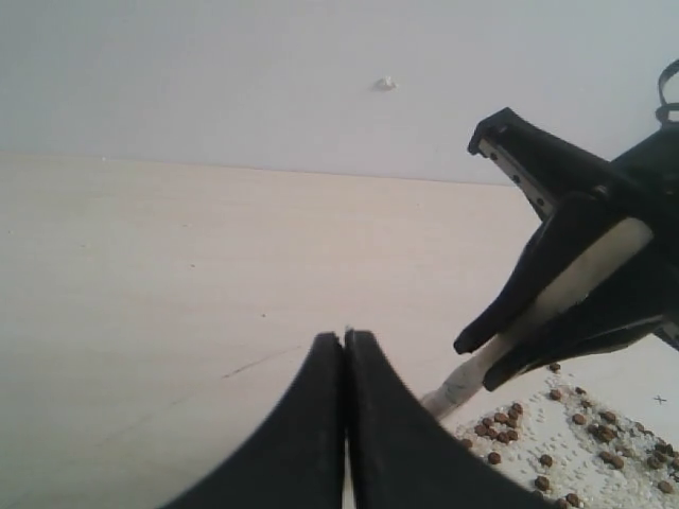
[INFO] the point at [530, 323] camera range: 195 mm
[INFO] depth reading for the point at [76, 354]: 375 mm
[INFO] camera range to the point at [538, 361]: 196 mm
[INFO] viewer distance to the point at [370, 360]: 100 mm
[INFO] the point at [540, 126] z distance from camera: 690 mm
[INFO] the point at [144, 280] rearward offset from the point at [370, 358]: 357 mm
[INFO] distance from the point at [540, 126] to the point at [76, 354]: 595 mm
